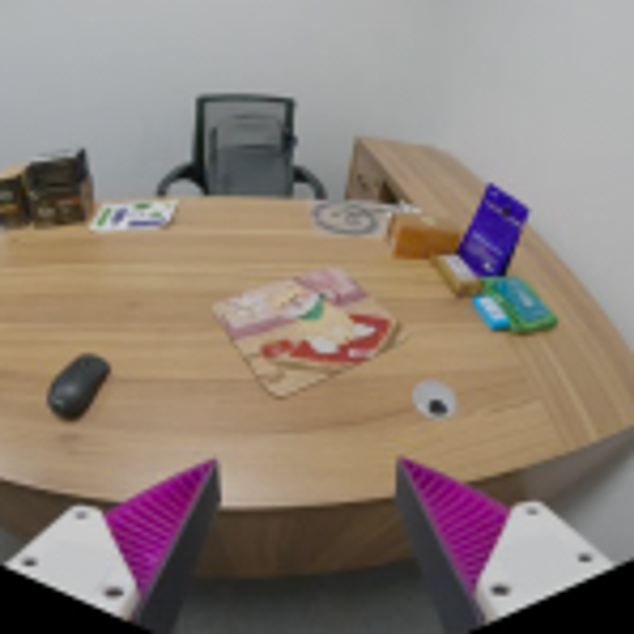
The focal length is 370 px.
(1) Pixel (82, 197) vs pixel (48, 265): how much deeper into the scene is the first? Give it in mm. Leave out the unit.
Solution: 95
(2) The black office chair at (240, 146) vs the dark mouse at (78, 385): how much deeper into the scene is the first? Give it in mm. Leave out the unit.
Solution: 929
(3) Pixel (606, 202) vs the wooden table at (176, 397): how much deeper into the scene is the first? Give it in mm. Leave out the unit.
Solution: 348
